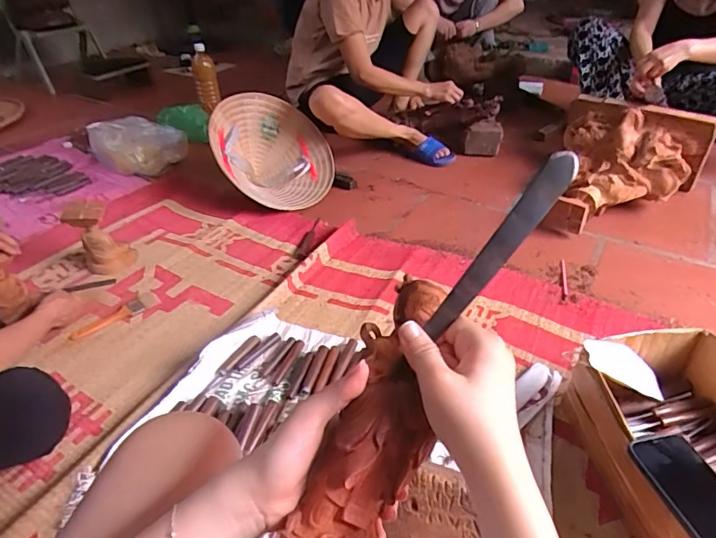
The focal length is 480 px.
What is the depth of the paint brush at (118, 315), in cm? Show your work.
Opposite edges: (73, 340), (155, 295)
True size across the view ~ 20.3 cm
Apparent size = sqrt((155 - 73)**2 + (340 - 295)**2) = 94 px
Depth = focal length * true size / apparent size = 480 * 20.3 / 94 = 103.7 cm
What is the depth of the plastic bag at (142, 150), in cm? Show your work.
Opposite edges: (88, 140), (187, 149)
True size across the view ~ 31.7 cm
Apparent size = sqrt((187 - 88)**2 + (149 - 140)**2) = 99 px
Depth = focal length * true size / apparent size = 480 * 31.7 / 99 = 153.7 cm
